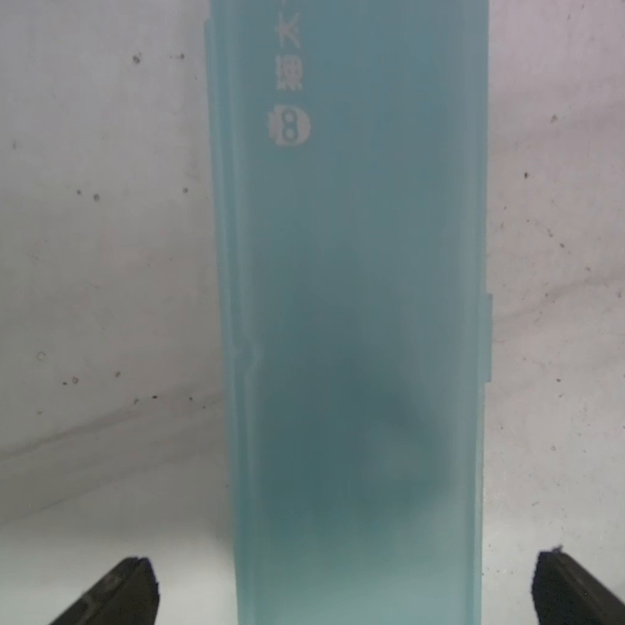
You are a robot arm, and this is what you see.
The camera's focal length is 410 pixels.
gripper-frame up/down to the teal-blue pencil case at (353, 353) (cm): 3 up
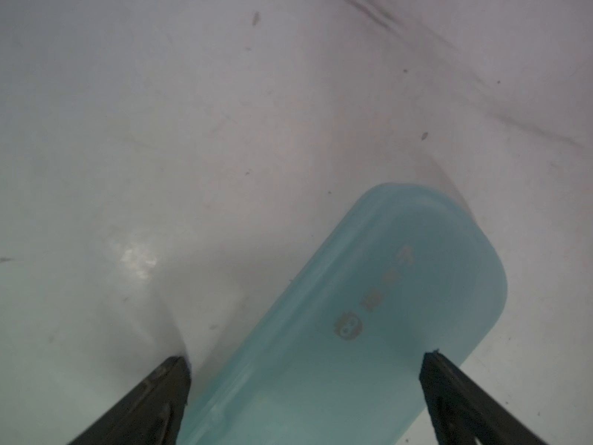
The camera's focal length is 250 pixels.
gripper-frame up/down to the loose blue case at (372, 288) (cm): 2 up
